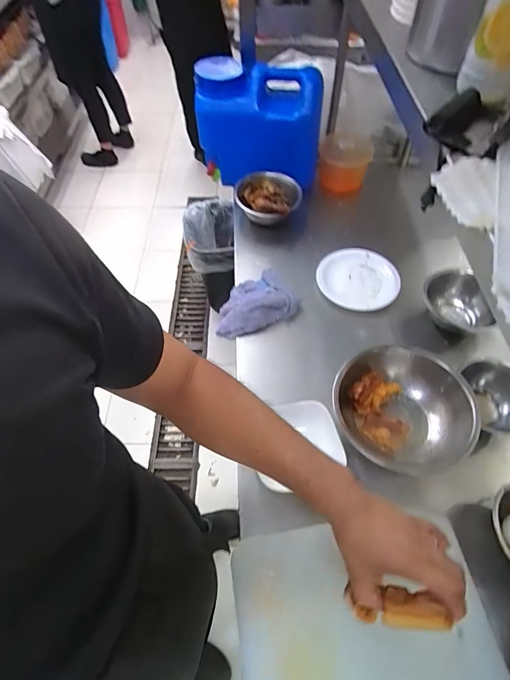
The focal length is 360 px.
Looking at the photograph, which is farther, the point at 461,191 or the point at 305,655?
the point at 305,655

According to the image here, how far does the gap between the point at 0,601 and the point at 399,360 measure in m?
0.632

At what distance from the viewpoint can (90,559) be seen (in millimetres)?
246

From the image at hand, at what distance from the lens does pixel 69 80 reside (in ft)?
7.480

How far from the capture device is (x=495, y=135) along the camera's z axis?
1.263 ft

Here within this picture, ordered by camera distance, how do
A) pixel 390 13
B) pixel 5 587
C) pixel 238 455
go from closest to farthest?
pixel 5 587, pixel 238 455, pixel 390 13

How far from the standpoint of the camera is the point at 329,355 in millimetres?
817

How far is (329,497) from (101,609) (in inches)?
9.24

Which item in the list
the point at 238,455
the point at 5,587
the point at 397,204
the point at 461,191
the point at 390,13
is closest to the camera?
the point at 5,587

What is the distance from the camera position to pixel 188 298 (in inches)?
81.91

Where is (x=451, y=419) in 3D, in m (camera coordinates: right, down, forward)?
(0.343, 0.142, 0.609)

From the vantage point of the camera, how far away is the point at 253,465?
17.00 inches

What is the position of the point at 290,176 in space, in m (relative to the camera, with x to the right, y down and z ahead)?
(0.096, -0.412, 1.008)

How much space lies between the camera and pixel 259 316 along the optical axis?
77.3cm

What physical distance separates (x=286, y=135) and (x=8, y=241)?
0.892m

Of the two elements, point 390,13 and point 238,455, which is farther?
point 390,13

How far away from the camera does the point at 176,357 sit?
0.414 meters

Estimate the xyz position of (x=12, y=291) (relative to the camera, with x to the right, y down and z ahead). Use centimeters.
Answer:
(-13.7, -2.5, 21.4)

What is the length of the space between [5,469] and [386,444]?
1.804 ft

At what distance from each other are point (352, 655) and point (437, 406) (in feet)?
1.329

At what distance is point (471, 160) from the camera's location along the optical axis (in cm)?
38.2

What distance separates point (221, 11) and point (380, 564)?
2222 mm

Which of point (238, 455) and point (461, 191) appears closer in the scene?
point (461, 191)
